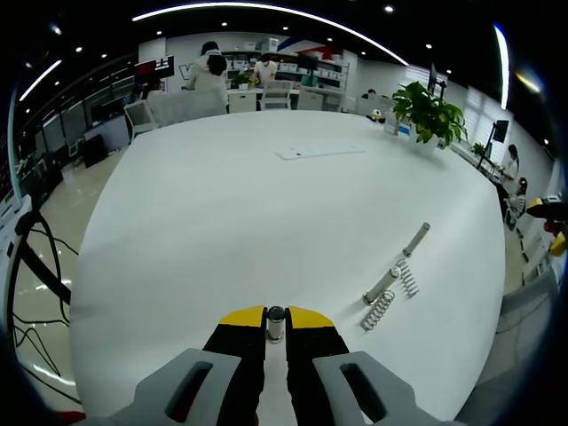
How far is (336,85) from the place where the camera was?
5053 millimetres

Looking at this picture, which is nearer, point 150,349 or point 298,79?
point 150,349

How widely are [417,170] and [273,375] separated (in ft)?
2.15

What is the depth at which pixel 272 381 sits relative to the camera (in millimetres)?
117

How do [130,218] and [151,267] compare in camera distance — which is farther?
[130,218]

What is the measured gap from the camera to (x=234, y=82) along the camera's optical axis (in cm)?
271.8

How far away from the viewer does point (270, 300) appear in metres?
0.18

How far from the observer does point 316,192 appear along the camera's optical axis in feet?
1.05

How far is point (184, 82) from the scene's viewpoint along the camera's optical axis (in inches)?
146.29

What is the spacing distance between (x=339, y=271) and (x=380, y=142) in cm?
67.6

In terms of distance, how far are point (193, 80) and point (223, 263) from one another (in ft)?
7.57

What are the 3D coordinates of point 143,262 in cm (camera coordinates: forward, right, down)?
(19.1, -17.5, 5.2)

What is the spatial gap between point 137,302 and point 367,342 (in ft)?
0.82

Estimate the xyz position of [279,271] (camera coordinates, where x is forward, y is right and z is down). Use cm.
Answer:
(20.3, -0.1, 5.5)

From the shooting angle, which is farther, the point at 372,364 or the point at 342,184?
the point at 342,184

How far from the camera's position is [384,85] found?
4359mm

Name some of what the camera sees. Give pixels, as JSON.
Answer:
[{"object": "short metal pin", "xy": [276, 324]}]

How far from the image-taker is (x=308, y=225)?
25.8 cm
